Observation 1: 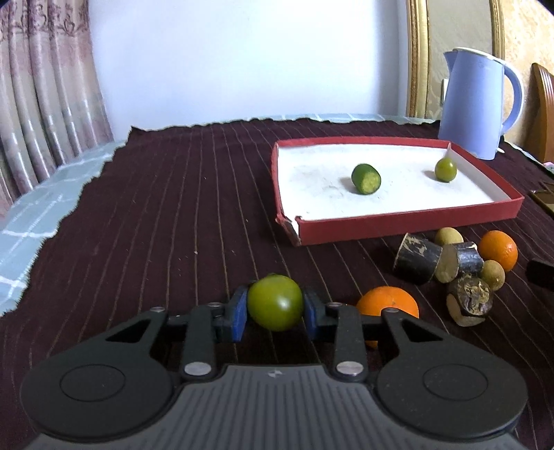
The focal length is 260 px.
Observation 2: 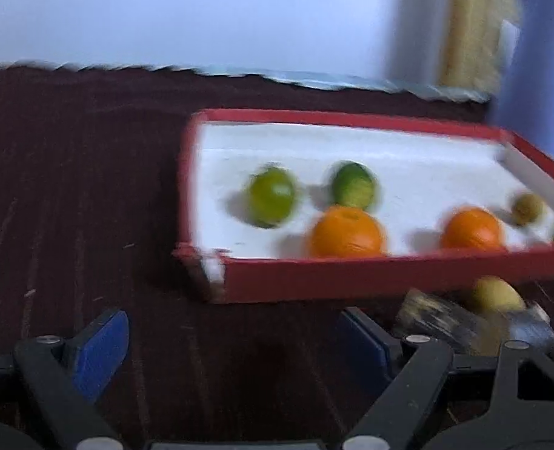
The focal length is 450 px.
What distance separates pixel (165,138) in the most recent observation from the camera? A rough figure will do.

About 15 inches from the camera.

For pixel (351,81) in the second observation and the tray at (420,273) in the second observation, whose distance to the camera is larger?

I'd go with pixel (351,81) in the second observation.

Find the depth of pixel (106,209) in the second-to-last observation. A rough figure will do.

Looks like 13 inches.

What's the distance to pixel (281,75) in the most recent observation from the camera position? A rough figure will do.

About 26 inches from the camera.

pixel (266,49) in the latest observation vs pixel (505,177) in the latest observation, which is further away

Pixel (266,49) in the latest observation is the more distant one.

